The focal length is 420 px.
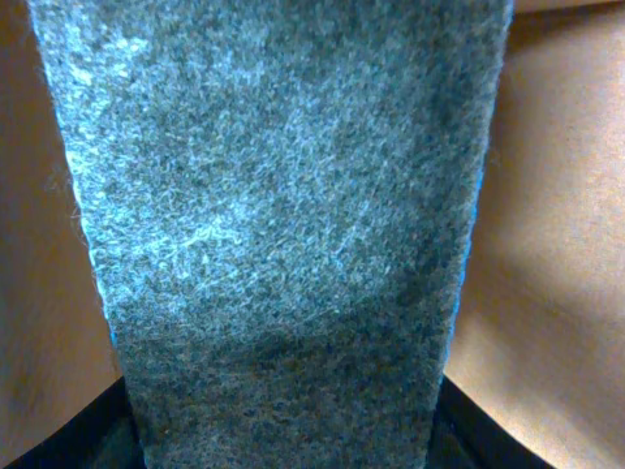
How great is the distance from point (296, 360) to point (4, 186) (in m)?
0.119

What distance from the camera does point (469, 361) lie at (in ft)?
0.539

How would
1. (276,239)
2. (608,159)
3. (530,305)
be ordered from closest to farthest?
(276,239) → (608,159) → (530,305)

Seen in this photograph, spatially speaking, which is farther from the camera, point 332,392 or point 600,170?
point 600,170

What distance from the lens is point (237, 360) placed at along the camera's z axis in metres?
0.068

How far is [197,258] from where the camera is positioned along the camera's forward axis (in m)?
0.061

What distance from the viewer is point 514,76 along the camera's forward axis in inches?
5.43

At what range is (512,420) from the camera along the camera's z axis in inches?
5.74

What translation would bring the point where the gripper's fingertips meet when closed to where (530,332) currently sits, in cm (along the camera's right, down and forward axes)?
(7.7, -0.3, 4.3)

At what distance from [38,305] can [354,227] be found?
0.450 feet

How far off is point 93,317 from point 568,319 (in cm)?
15.5

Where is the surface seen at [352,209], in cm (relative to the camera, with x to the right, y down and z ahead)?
(0.6, -0.4, 6.2)

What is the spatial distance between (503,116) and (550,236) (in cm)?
4.2

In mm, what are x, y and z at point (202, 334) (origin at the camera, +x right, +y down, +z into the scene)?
(-17, 16, 65)

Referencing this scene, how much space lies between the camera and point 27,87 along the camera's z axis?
0.382 feet

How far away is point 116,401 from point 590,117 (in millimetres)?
130

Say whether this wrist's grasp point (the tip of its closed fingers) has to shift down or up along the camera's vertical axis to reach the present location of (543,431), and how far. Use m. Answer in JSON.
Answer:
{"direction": "down", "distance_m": 0.027}

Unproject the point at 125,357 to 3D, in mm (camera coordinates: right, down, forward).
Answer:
(-30, 20, 65)

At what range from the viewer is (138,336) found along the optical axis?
0.209 ft

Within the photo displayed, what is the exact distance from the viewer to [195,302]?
64 millimetres

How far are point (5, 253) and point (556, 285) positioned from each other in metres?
0.177

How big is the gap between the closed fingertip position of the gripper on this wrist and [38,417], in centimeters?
12.5

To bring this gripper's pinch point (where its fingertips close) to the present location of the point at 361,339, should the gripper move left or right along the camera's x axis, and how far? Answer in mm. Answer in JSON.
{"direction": "right", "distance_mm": 17}

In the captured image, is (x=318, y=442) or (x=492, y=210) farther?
(x=492, y=210)

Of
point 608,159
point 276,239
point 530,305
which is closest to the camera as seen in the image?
point 276,239

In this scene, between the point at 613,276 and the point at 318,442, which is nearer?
the point at 318,442

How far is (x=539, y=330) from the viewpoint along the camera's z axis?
135mm
